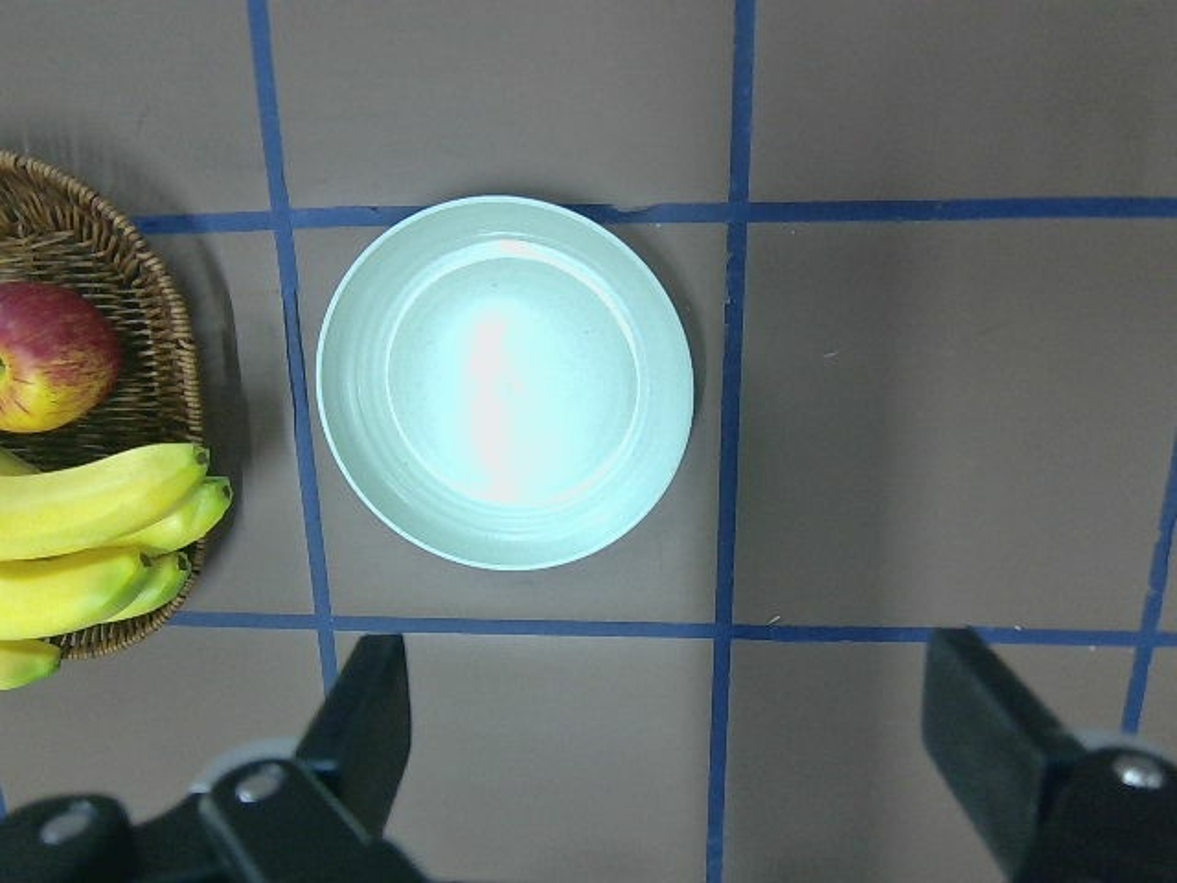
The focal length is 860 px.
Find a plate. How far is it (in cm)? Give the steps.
Position in the image: (506, 379)
Endpoints: (317, 383), (694, 383)
Apparent size = 694 - 317 = 377 px
Actual size ~ 19.7 cm
Depth = focal length * actual size / apparent size = 860 * 19.7 / 377 = 44.9 cm
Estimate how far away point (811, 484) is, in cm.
47.3
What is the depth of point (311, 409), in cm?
48.0
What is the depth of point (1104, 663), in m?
0.491
